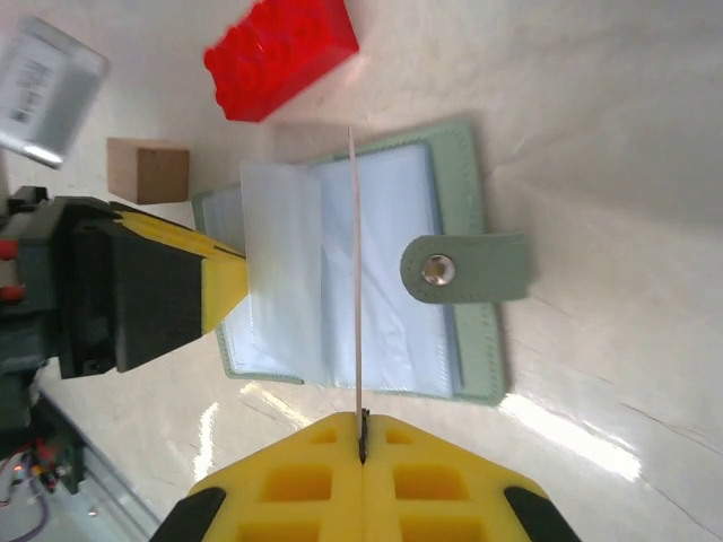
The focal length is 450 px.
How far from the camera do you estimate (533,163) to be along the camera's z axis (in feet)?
0.475

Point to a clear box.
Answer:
[45,85]

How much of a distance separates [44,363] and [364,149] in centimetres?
13.8

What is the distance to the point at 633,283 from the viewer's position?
136 mm

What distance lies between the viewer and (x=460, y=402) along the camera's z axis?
17.7 cm

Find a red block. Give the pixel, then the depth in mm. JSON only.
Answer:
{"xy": [282, 51], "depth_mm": 168}

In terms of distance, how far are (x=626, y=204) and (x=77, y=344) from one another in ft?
0.674

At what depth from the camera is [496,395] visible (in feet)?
0.547

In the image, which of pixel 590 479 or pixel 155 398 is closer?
pixel 590 479

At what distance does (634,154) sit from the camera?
0.129 m

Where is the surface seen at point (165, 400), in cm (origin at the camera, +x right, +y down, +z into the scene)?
(-13.4, 9.0, 31.1)

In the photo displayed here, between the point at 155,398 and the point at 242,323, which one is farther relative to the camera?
the point at 155,398

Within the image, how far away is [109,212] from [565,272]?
176mm

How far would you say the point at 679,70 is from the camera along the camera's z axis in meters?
0.119

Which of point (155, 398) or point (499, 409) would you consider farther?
point (155, 398)

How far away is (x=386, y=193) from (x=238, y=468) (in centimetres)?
12.3

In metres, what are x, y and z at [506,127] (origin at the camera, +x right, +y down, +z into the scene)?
(0.050, -0.049, 0.147)

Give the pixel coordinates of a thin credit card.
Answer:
(358, 282)

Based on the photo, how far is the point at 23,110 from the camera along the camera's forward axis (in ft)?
0.480

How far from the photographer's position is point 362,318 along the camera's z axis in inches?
7.32

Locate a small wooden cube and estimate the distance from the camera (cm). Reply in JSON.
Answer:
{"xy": [147, 169], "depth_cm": 22.6}

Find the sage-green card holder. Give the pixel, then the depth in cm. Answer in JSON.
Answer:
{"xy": [475, 339], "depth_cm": 16.4}
